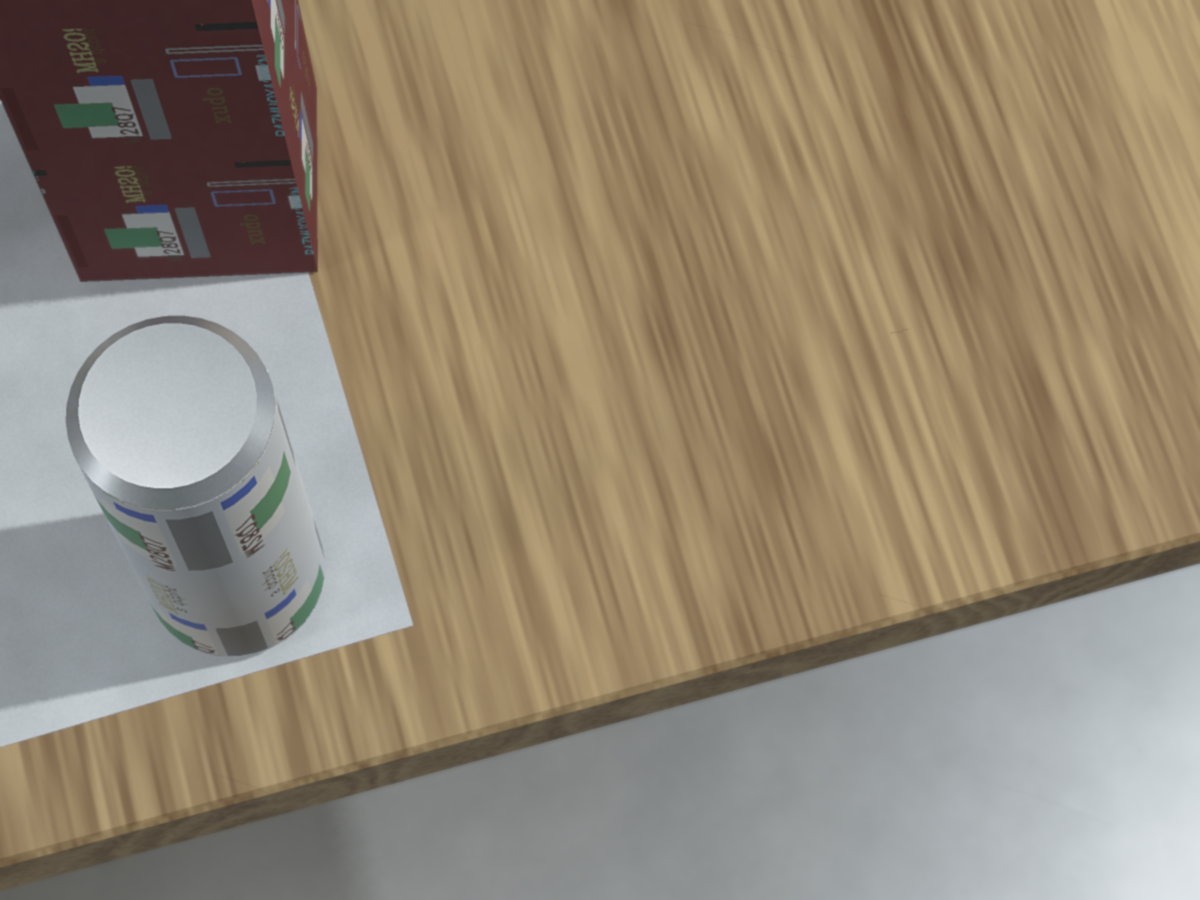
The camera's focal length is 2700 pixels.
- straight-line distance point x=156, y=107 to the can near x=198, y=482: 12 centimetres
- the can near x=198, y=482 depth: 67 centimetres
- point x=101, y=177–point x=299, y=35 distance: 8 centimetres
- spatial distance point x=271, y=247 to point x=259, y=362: 14 centimetres
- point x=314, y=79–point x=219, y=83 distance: 13 centimetres
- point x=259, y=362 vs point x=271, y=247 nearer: point x=259, y=362
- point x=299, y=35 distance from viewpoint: 81 centimetres
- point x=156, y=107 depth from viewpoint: 74 centimetres
